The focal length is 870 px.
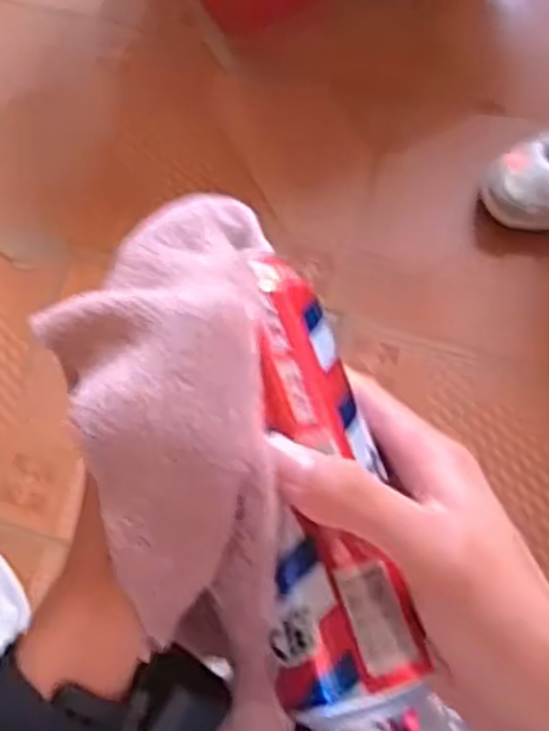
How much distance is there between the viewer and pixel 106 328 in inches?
12.58

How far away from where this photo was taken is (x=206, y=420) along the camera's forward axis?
288 millimetres

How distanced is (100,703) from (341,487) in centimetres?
10.6

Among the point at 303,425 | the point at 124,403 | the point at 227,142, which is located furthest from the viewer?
the point at 227,142

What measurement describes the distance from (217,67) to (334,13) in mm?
155

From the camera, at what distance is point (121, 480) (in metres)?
0.290

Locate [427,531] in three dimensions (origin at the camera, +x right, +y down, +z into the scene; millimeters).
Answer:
(48, 51, 299)

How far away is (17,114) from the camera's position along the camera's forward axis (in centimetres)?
100.0

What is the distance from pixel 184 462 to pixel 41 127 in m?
0.805

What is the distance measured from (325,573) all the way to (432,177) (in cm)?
76.0

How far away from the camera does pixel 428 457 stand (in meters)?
0.348

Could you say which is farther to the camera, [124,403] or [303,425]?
[303,425]

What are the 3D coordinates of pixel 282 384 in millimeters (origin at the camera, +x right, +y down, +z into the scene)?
(3, 6, 333)

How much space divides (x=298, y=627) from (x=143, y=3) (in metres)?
0.916

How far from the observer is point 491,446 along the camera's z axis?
925 mm

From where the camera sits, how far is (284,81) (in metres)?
1.006

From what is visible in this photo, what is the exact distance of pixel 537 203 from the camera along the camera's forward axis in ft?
3.157

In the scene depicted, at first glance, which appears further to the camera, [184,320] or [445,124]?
[445,124]

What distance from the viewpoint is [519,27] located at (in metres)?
1.141

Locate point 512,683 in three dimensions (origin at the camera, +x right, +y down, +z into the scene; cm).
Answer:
(7.5, 10.1, 31.4)

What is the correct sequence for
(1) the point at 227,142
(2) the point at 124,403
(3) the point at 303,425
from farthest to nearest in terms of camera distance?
(1) the point at 227,142 > (3) the point at 303,425 > (2) the point at 124,403

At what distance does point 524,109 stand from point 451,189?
18.7cm
